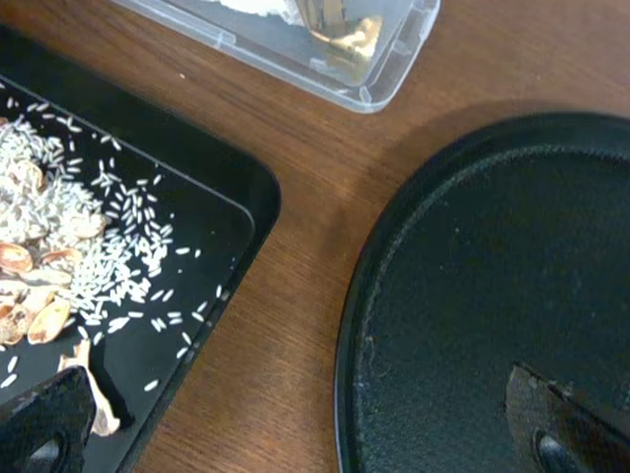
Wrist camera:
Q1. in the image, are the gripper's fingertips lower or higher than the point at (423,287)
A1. Lower.

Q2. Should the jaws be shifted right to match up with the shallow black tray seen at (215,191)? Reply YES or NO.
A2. NO.

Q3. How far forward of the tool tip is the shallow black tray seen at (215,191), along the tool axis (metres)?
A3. 0.154 m.

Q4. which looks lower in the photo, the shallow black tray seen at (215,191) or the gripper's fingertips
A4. The gripper's fingertips.

